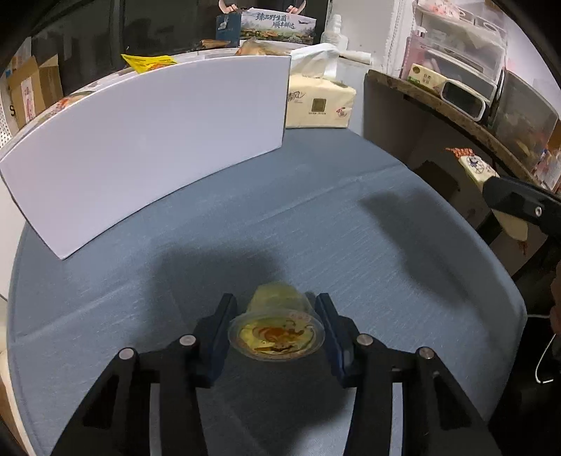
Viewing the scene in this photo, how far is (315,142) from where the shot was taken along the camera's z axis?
275mm

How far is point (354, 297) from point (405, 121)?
0.965 meters

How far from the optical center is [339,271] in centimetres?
15.3

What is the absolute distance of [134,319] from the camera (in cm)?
11.5

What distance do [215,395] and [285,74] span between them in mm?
277

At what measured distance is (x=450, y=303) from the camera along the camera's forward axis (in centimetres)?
13.8

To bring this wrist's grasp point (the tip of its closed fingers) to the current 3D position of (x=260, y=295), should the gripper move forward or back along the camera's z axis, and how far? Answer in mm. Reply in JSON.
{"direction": "back", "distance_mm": 20}

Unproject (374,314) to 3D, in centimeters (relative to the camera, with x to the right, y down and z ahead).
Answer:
(6.8, 4.9, 13.3)

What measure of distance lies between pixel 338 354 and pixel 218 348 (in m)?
0.049

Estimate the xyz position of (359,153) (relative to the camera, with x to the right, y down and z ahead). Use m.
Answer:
(0.117, -0.126, 0.271)

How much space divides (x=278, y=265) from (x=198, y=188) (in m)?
0.113

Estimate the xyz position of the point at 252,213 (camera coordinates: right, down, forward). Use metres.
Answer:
(-0.021, -0.025, 0.181)

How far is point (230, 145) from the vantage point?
7.95 inches

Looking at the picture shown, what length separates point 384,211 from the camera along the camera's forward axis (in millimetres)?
199

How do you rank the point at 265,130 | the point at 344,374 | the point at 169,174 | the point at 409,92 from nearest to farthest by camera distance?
the point at 344,374
the point at 169,174
the point at 265,130
the point at 409,92

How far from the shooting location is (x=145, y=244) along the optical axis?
15.3 centimetres

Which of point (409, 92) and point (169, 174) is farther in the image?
point (409, 92)

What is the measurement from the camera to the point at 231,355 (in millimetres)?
111

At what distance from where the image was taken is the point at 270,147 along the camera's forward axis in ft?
0.795

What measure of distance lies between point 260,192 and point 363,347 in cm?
16.1

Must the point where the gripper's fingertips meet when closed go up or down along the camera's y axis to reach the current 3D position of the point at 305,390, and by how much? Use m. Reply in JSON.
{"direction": "down", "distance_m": 0.049}

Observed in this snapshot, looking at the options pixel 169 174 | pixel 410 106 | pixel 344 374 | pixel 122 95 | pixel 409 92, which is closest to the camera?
pixel 344 374

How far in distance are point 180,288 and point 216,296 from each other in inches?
1.04

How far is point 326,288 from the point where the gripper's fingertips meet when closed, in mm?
37

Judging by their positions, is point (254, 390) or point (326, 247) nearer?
point (254, 390)

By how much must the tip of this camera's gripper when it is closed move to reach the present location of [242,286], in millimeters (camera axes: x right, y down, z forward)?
(-23, -6, 9)

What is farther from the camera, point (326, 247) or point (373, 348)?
point (326, 247)
